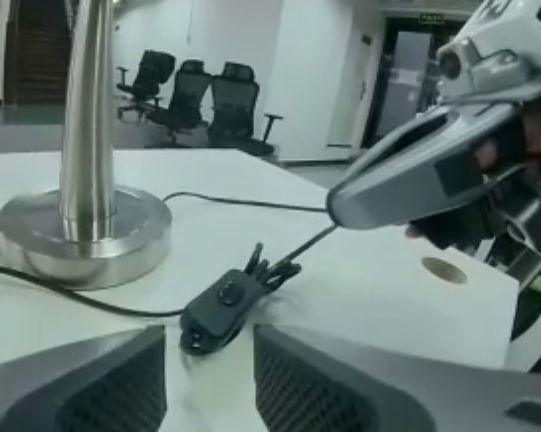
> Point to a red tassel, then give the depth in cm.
Red tassel not found.
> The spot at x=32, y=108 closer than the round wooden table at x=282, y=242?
No round wooden table in this image.
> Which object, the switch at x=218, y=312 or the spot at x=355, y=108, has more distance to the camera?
The spot at x=355, y=108.
